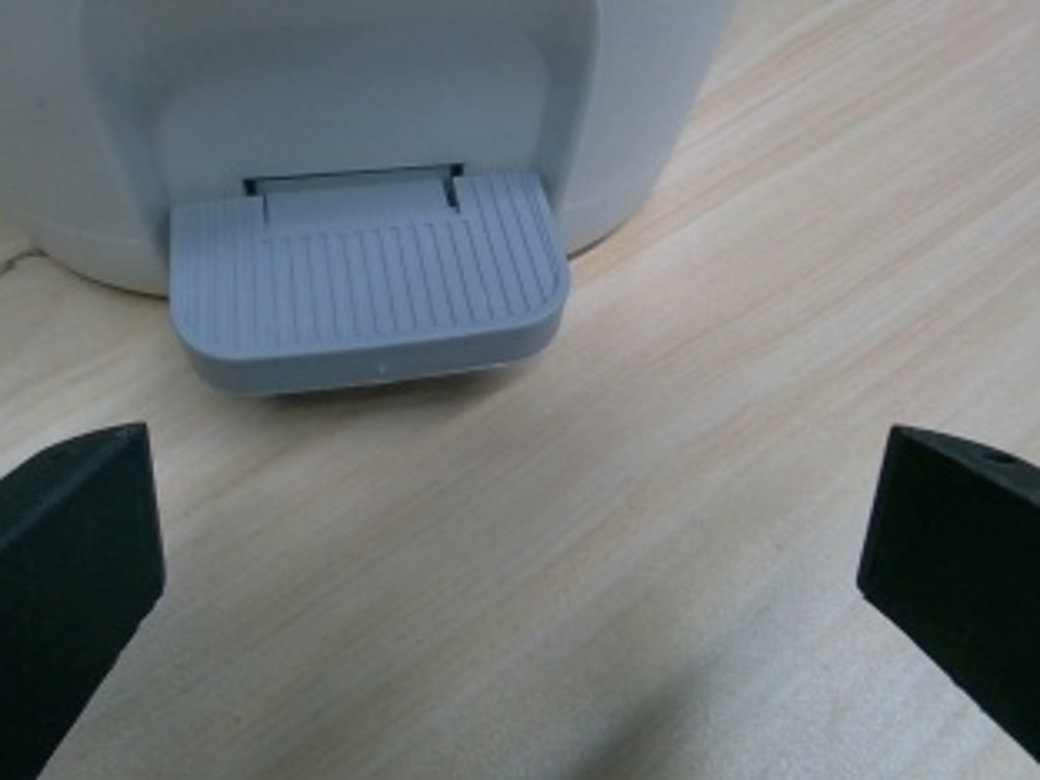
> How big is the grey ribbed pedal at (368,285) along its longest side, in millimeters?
67 mm
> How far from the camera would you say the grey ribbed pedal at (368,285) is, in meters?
0.124 m
